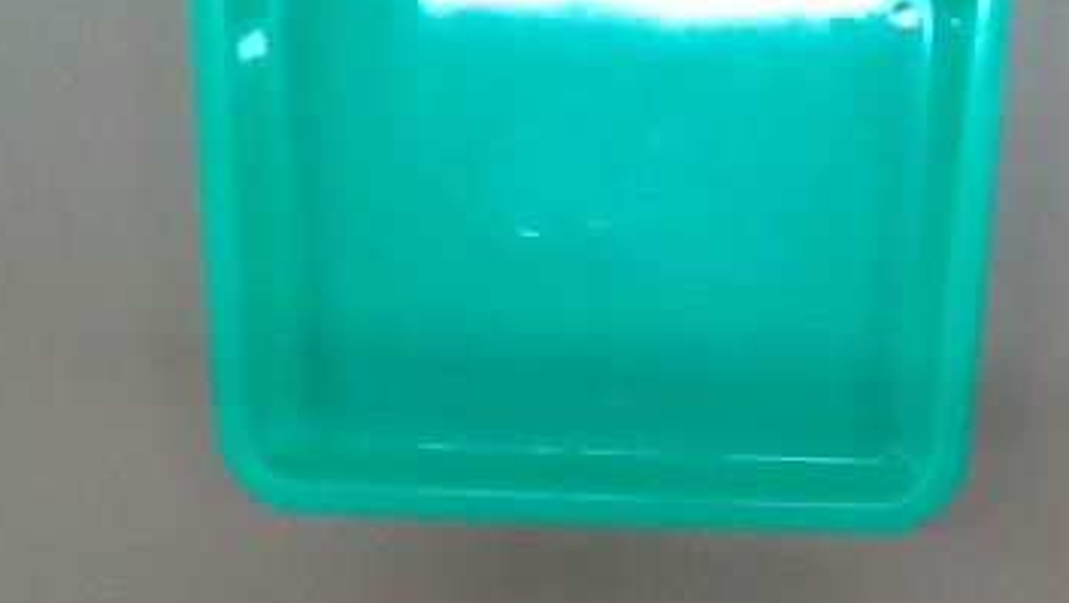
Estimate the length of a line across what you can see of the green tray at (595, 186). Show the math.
Actual span ≈ 32.9 cm
Edge pixels: (203, 189), (986, 223)
Span in pixels = √((986 − 203)² + (223 − 189)²) = 784 px
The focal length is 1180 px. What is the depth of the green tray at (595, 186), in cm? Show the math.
Distance = focal length × actual span / span in pixels = 1180 × 32.9 / 784 = 49.5 cm
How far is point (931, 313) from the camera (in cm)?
51.5
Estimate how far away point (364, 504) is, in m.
0.530
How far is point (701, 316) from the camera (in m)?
0.536
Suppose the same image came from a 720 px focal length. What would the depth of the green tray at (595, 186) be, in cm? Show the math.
Distance = focal length × actual span / span in pixels = 720 × 32.9 / 784 = 30.2 cm
